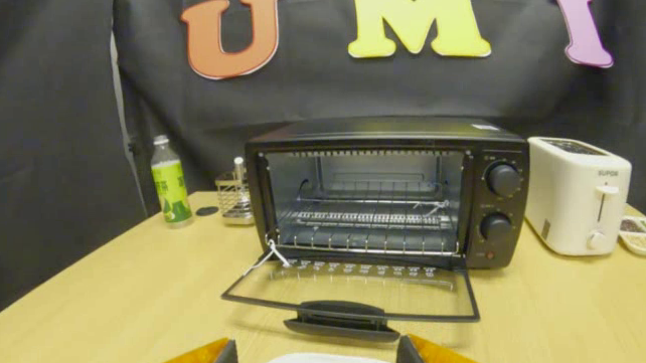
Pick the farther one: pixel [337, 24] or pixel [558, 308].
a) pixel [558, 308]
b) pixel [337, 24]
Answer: b) pixel [337, 24]
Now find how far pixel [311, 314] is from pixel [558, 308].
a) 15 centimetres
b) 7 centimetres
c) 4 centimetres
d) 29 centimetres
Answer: d) 29 centimetres
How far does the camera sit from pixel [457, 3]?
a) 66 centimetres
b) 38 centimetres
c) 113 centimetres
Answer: a) 66 centimetres
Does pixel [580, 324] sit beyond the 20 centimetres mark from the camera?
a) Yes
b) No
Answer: a) Yes
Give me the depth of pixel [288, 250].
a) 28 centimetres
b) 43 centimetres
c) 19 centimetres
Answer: b) 43 centimetres
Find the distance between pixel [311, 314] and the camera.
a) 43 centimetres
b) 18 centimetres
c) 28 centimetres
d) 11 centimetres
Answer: c) 28 centimetres
